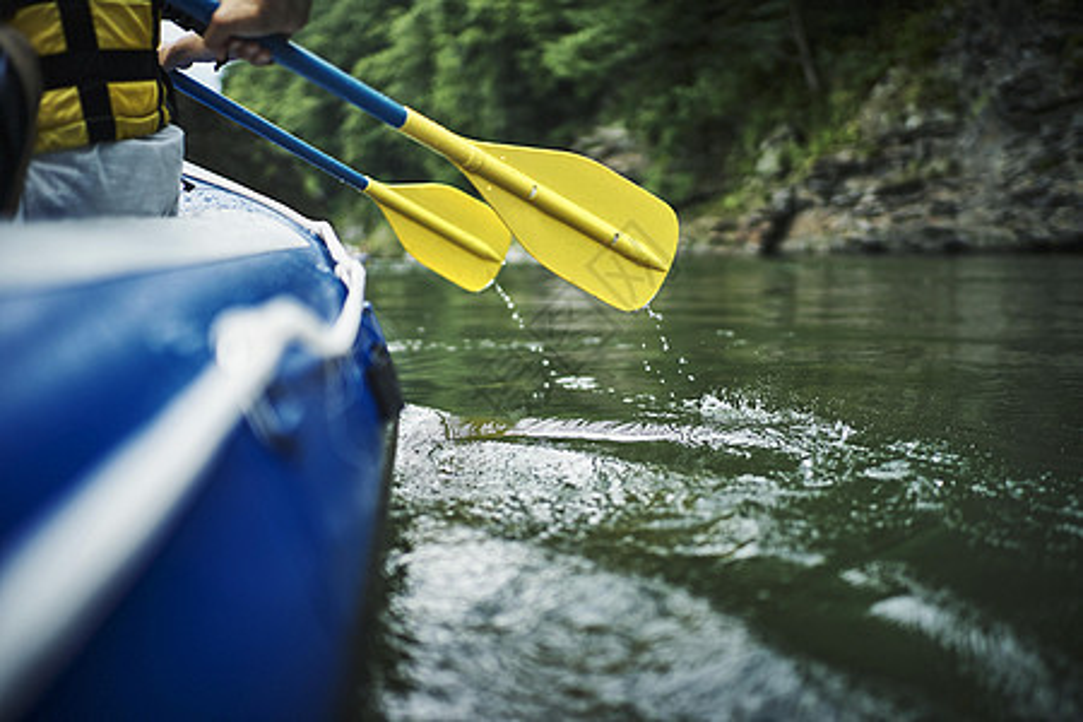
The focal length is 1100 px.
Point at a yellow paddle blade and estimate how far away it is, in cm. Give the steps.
Location: (583, 222)
Opposite edges: (475, 145), (665, 275)
Span in the image = sqrt((665 - 475)^2 + (275 - 145)^2) = 230 px
Physical span: about 43.0 cm
Distance from the camera = focal length * physical span / span in the image = 1100 * 43.0 / 230 = 205.7 cm
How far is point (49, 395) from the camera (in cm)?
95.3
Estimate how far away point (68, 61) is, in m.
1.305
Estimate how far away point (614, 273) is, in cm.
206.4
